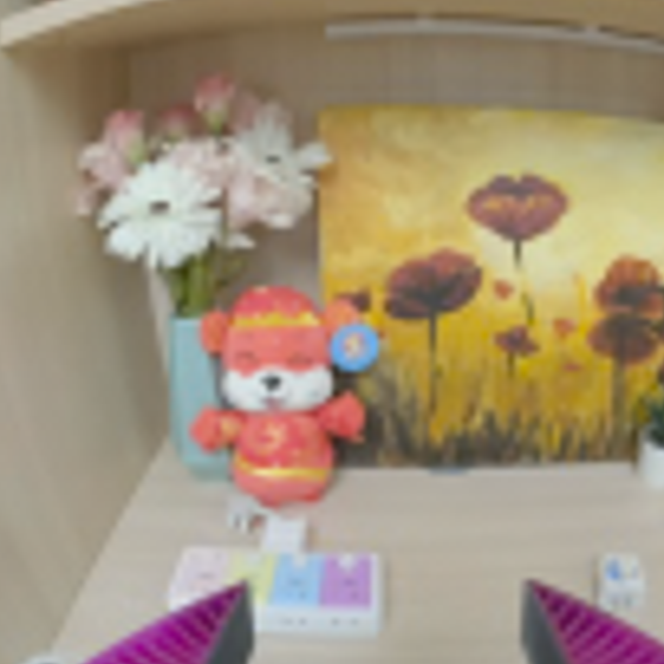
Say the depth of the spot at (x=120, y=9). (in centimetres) 36.4
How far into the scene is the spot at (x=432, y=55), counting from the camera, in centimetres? 56.8
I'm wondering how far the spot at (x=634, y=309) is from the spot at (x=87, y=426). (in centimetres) 60.1
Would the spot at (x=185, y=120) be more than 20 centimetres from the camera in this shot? Yes.
